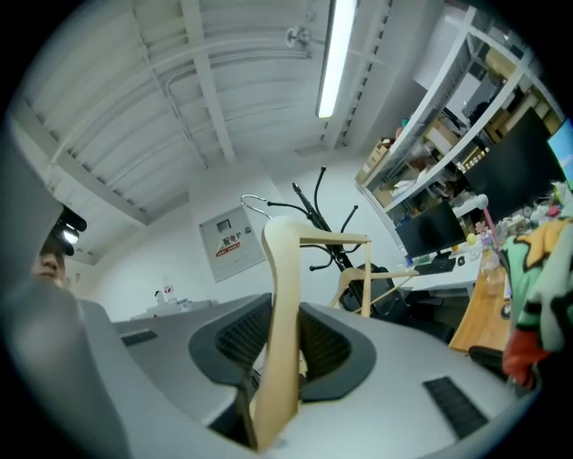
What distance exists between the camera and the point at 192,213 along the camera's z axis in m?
1.220

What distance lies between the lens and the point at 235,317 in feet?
0.217

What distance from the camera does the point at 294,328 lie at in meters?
0.093

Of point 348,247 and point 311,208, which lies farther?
point 348,247

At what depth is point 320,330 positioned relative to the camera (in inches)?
2.86

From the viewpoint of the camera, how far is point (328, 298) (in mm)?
1033

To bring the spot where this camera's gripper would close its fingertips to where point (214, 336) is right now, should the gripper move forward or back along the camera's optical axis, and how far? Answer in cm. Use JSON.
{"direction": "back", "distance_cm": 5.8}

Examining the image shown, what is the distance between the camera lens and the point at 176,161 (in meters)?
1.182

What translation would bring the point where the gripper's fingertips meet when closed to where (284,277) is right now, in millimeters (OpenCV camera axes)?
(5, -10, 7)

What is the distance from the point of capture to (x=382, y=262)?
1.328 metres

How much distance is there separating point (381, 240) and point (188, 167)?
2.489m

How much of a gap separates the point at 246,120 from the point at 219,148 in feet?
1.465

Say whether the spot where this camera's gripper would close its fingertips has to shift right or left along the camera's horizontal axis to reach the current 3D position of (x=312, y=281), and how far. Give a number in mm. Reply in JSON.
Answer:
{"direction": "right", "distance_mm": 221}

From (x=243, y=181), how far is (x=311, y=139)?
4.304ft

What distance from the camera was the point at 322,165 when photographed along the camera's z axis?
1818mm

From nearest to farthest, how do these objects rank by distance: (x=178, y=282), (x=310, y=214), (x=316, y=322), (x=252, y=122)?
(x=316, y=322) → (x=310, y=214) → (x=178, y=282) → (x=252, y=122)

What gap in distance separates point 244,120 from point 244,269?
4.976 feet

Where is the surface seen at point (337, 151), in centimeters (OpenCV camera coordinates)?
(85.0, -124.8, 198.7)

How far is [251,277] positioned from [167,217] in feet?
4.617

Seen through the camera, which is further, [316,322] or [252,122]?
[252,122]

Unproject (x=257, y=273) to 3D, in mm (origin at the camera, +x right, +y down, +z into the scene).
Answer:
(-240, 382, 1065)

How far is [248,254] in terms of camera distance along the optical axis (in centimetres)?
111.5

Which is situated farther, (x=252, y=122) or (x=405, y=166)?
(x=405, y=166)

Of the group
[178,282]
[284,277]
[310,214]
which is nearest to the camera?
[284,277]

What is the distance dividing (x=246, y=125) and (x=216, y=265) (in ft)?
4.893

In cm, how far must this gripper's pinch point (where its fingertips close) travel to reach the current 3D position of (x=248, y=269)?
105.7

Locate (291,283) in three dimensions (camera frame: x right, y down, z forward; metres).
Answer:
(0.004, 0.049, 0.112)
